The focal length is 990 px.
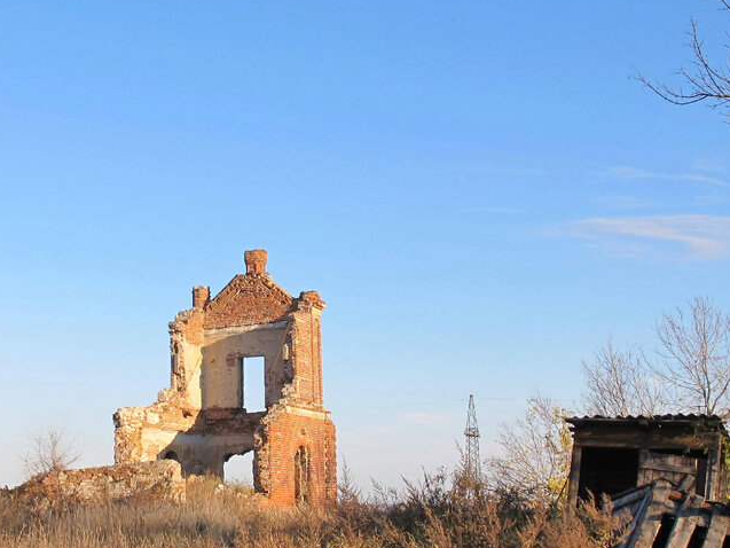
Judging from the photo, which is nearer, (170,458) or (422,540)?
(422,540)

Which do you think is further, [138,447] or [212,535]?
[138,447]

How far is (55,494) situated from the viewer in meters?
17.4

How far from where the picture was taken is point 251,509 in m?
15.5

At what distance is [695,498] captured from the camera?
8731 mm

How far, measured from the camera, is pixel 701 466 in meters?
12.2

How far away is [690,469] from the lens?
38.8ft

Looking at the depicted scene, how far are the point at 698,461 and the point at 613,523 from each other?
5.62m

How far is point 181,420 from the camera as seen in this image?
25.1 meters

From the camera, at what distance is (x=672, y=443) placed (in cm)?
1218

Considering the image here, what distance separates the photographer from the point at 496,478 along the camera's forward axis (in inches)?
633

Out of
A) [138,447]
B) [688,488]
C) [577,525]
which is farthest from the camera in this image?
[138,447]

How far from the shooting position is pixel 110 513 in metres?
13.9

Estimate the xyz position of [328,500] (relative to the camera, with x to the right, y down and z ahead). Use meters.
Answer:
(-0.54, 3.32, 14.39)

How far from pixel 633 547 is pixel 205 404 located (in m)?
19.1

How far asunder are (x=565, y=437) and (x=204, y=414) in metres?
9.17

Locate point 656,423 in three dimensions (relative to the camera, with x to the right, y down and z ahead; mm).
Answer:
(3494, 1829, 12371)

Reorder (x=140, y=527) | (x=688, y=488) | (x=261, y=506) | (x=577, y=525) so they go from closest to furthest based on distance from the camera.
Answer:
(x=577, y=525) < (x=688, y=488) < (x=140, y=527) < (x=261, y=506)

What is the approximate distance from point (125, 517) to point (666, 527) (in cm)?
772

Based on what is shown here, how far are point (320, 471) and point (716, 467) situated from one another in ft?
44.4

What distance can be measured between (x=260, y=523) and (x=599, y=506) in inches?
162

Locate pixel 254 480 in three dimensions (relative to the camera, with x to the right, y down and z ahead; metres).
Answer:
(-2.52, 4.74, 22.34)

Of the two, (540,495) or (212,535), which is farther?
(540,495)
